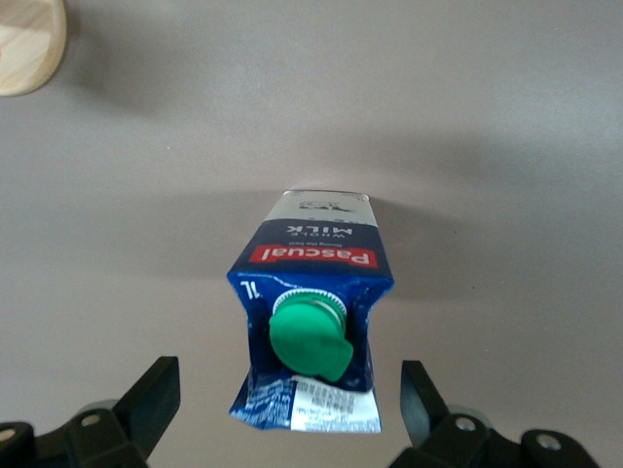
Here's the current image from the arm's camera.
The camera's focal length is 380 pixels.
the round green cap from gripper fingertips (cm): 3.2
